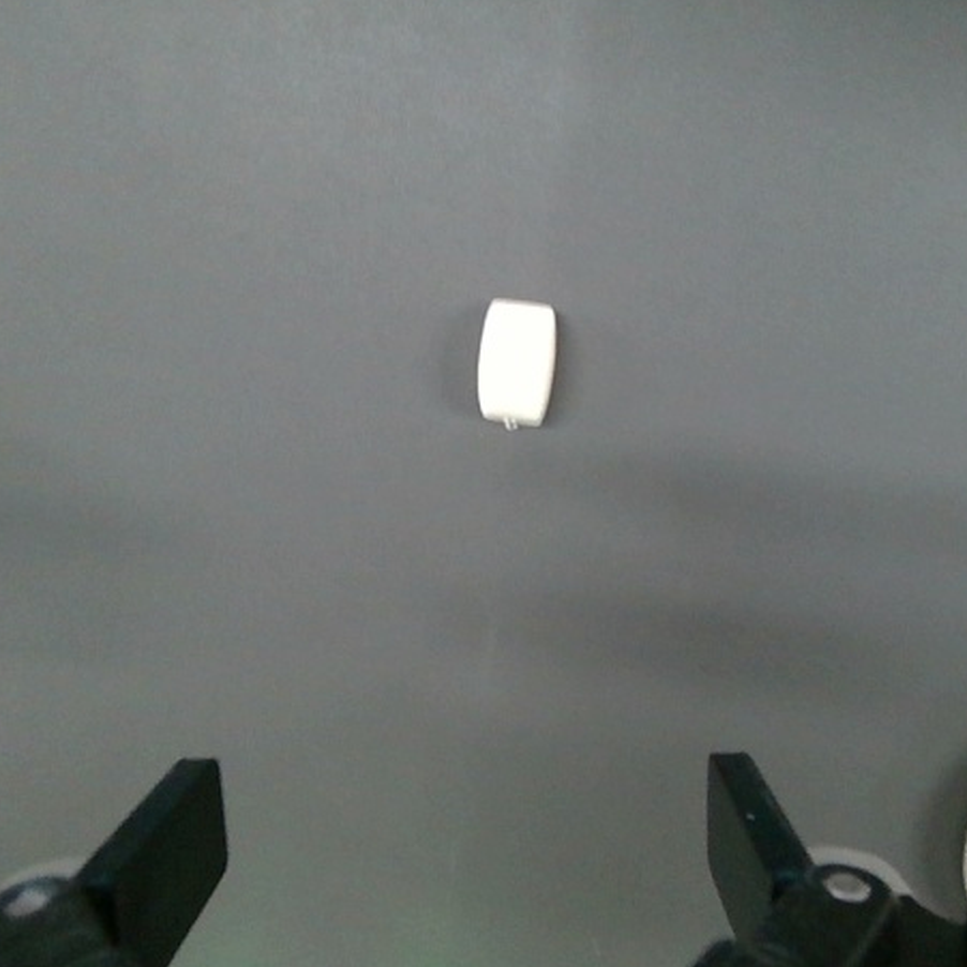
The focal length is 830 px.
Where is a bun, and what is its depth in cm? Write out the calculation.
Position in the image: (519, 363)
Edges: (508, 430), (523, 300)
Apparent size = √((523 − 508)² + (430 − 300)²) = 131 px
Actual size ≈ 7.0 cm
Distance from the camera = focal length × actual size / apparent size = 830 × 7.0 / 131 = 44.4 cm
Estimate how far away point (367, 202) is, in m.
0.436
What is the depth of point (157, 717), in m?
0.538
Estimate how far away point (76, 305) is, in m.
0.460
